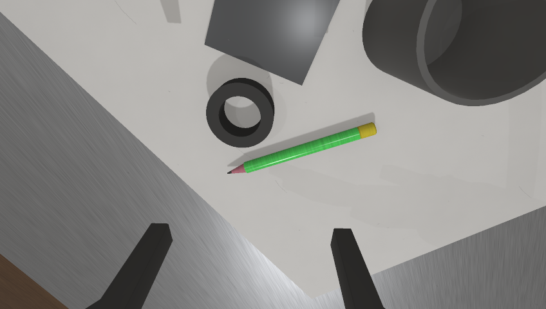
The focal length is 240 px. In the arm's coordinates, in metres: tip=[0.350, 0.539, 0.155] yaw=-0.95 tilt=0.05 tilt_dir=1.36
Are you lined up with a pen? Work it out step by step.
Pen: pixel (307, 149)
Where the gripper would land: (265, 148)
Offset right in the image ≈ 0.036 m
Offset up in the image ≈ 0.006 m
Image right, in the arm's axes = (cos(yaw), sin(yaw)) = (cos(-0.95), sin(-0.95)) = (0.582, -0.813)
Image up, in the arm's axes = (-sin(yaw), cos(yaw)) = (0.813, 0.582)
Move = offset right * image right + offset up * image up = 0.036 * (0.582, -0.813) + 0.006 * (0.813, 0.582) = (0.026, -0.026) m
Goal = tip + move = (0.350, 0.539) + (0.026, -0.026) = (0.376, 0.513) m
Length of the move = sqrt(0.026^2 + (-0.026)^2) = 0.037 m
Lined up (within 0.02 m)? 0.037 >= 0.02, so no
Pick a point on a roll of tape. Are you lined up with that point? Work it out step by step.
Roll of tape: pixel (230, 129)
Where the gripper would land: (265, 148)
Offset right in the image ≈ -0.027 m
Offset up in the image ≈ 0.022 m
Image right, in the arm's axes = (cos(yaw), sin(yaw)) = (cos(-0.95), sin(-0.95)) = (0.582, -0.813)
Image up, in the arm's axes = (-sin(yaw), cos(yaw)) = (0.813, 0.582)
Move = offset right * image right + offset up * image up = -0.027 * (0.582, -0.813) + 0.022 * (0.813, 0.582) = (0.002, 0.035) m
Goal = tip + move = (0.350, 0.539) + (0.002, 0.035) = (0.352, 0.574) m
Length of the move = sqrt(0.002^2 + 0.035^2) = 0.035 m
Lined up (within 0.02 m)? 0.035 >= 0.02, so no
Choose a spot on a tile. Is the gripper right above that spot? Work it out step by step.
Tile: pixel (271, 33)
Where the gripper would land: (265, 148)
Offset right in the image ≈ 0.004 m
Offset up in the image ≈ 0.092 m
Image right, in the arm's axes = (cos(yaw), sin(yaw)) = (cos(-0.95), sin(-0.95)) = (0.582, -0.813)
Image up, in the arm's axes = (-sin(yaw), cos(yaw)) = (0.813, 0.582)
Move = offset right * image right + offset up * image up = 0.004 * (0.582, -0.813) + 0.092 * (0.813, 0.582) = (0.077, 0.050) m
Goal = tip + move = (0.350, 0.539) + (0.077, 0.050) = (0.427, 0.589) m
Length of the move = sqrt(0.077^2 + 0.050^2) = 0.092 m
Lined up (within 0.02 m)? 0.092 >= 0.02, so no
